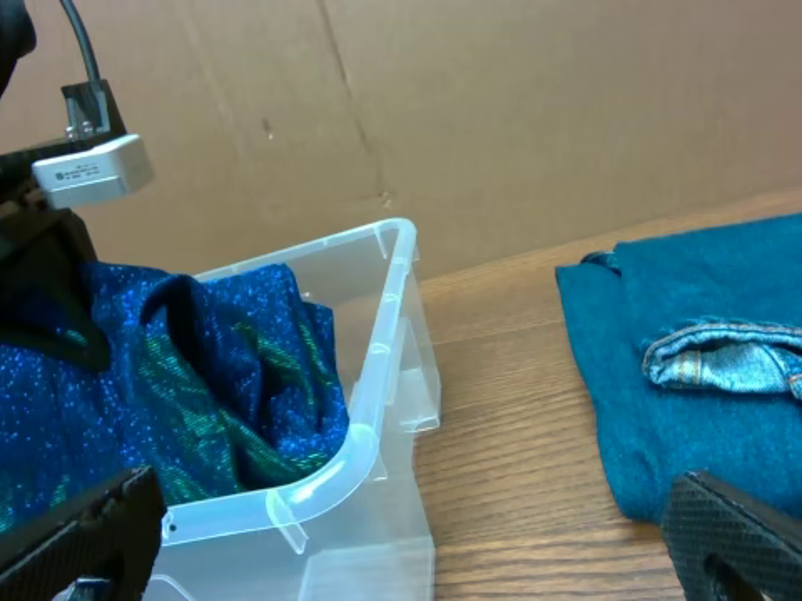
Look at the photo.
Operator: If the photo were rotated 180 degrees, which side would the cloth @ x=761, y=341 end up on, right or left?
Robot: left
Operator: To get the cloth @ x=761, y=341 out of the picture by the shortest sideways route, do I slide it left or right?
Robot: right
